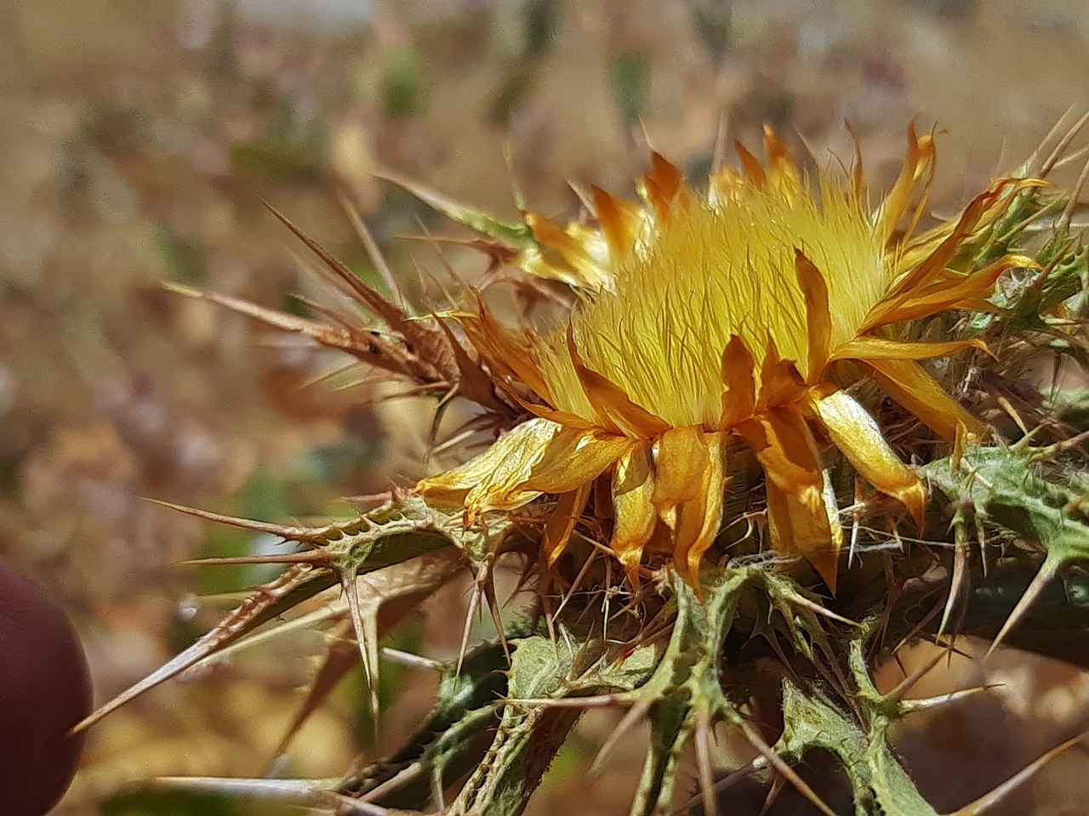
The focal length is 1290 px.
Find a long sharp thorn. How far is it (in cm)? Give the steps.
Position in the image: (222, 634)
Edges: (70, 733), (325, 571)
Apparent size = sqrt((325 - 70)**2 + (733 - 571)**2) = 302 px
Physical size ~ 1.2 cm
Depth = focal length * physical size / apparent size = 1290 * 1.2 / 302 = 5.1 cm
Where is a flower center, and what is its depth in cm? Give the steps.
Position in the image: (718, 296)
Edges: (548, 384), (868, 218)
Apparent size = sqrt((868 - 548)**2 + (384 - 218)**2) = 360 px
Physical size ~ 1.6 cm
Depth = focal length * physical size / apparent size = 1290 * 1.6 / 360 = 5.7 cm
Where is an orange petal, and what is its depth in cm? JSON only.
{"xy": [796, 489], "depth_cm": 5.1}
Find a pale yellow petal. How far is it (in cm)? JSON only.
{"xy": [701, 512], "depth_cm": 5.1}
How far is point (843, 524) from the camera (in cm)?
5.2
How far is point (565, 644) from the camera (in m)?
0.055
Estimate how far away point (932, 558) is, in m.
0.053
